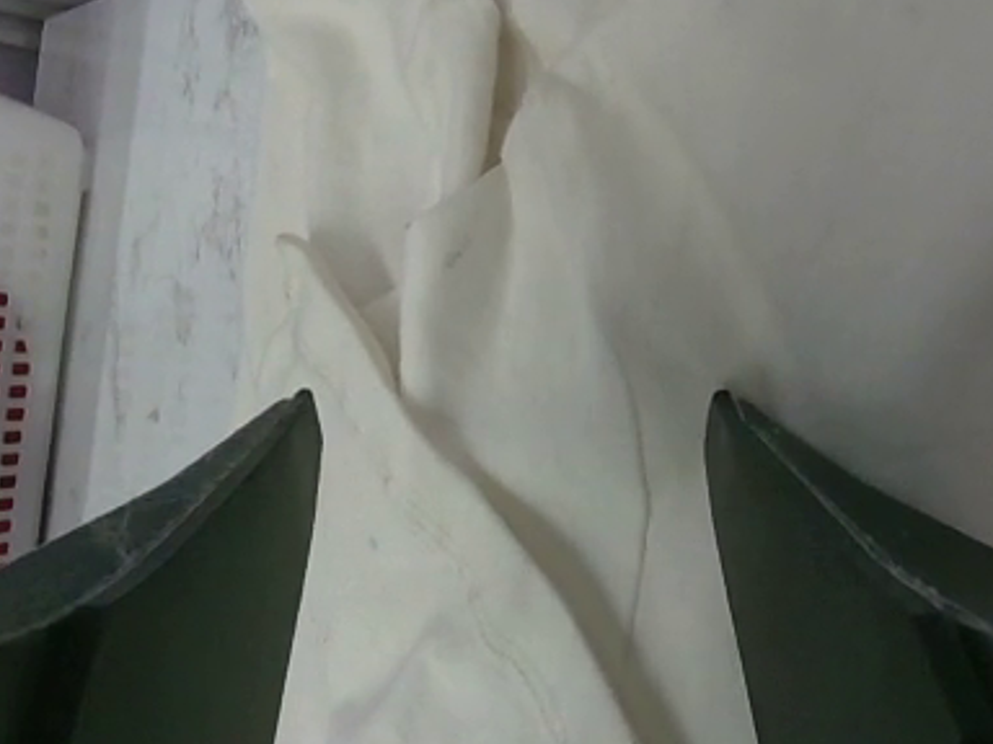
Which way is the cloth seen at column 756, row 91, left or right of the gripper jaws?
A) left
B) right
B)
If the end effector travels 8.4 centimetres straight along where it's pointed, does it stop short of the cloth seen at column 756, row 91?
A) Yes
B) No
B)
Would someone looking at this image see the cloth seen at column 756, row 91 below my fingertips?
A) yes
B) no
B)
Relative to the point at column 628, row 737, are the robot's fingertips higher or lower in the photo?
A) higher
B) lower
A)
